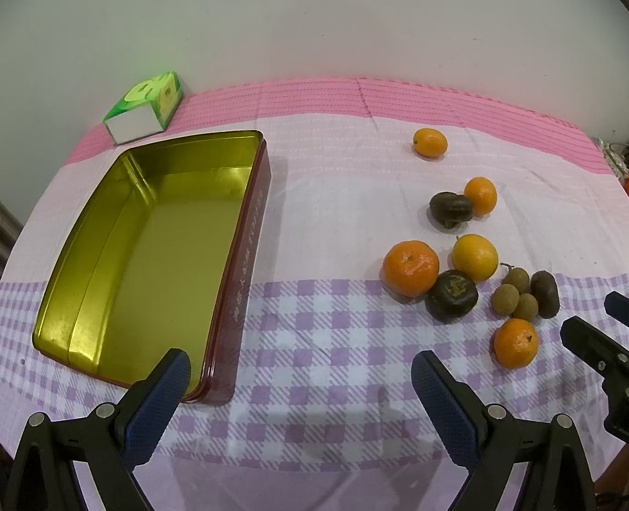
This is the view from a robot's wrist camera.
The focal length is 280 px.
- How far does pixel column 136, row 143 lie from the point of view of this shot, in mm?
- 348 mm
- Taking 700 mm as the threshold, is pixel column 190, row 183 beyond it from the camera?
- No
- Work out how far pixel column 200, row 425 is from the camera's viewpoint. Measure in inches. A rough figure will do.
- 6 in
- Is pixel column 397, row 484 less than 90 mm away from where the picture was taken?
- No
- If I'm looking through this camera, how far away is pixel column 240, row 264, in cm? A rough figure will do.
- 18 cm
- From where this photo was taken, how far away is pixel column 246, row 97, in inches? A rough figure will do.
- 16 in
